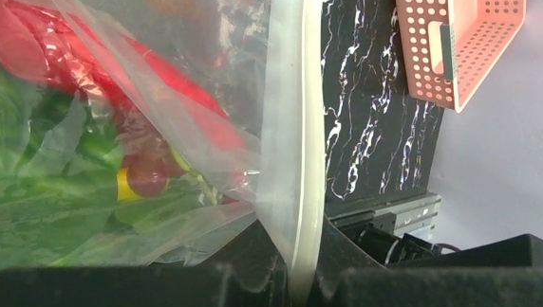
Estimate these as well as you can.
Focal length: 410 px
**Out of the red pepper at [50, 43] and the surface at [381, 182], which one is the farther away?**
The surface at [381, 182]

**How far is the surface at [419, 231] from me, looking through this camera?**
0.790 meters

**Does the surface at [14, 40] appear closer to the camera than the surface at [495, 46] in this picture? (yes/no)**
Yes

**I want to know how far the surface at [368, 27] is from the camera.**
0.508 meters

